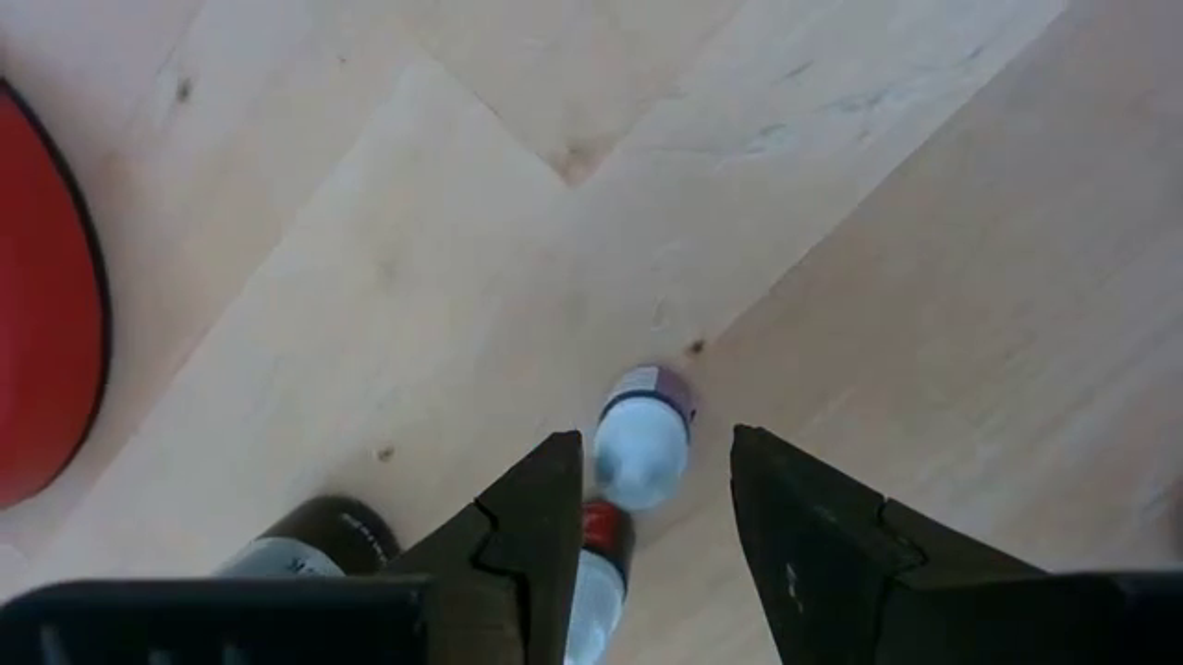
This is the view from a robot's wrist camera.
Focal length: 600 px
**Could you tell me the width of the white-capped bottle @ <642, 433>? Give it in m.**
That'd be about 0.018 metres.

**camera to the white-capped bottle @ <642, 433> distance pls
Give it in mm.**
Depth: 113 millimetres.

